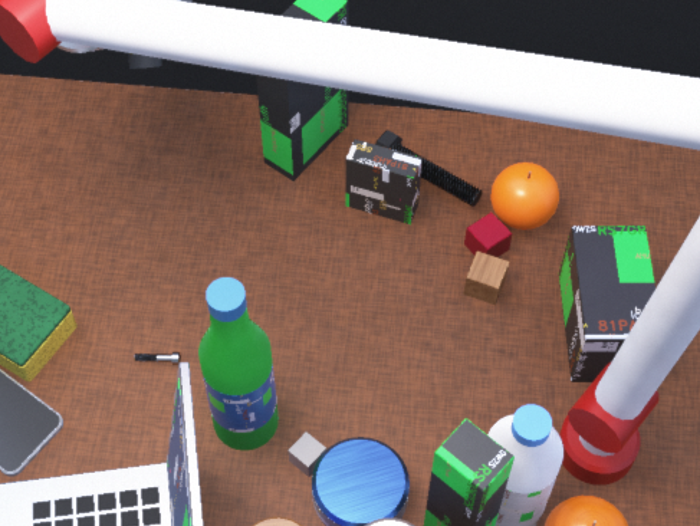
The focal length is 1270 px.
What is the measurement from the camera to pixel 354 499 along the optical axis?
42.73 inches

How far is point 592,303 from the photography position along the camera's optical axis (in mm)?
1129

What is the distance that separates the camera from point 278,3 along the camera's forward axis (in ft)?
4.835

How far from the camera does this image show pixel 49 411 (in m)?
1.157

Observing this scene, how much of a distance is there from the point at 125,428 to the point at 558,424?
15.60 inches

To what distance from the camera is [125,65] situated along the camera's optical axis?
1.598 meters

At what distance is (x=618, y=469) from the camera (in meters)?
1.104

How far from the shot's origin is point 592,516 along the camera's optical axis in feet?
3.427

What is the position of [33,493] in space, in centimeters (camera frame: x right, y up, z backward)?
(-27.9, -20.4, -111.1)

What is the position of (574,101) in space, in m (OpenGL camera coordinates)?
(0.130, 0.094, -0.738)

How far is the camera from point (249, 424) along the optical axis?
110.0cm

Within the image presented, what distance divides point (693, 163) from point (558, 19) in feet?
0.817

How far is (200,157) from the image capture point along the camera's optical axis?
1.318 metres

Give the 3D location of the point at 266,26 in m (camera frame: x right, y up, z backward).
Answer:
(-0.054, 0.153, -0.818)

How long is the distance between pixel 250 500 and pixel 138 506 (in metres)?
0.098
